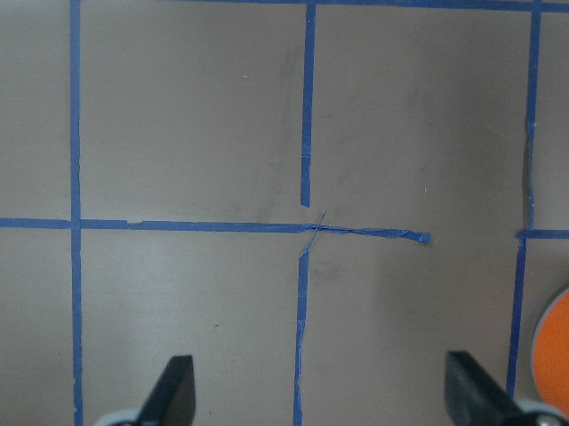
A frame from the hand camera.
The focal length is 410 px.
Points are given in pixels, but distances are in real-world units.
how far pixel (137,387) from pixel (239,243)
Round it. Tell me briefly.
Estimated: 19 cm.

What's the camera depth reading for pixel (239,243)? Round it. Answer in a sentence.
It's 44 cm away.

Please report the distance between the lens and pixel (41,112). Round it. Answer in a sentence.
The depth is 43 cm.

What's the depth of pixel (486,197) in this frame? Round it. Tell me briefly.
44 cm, roughly.

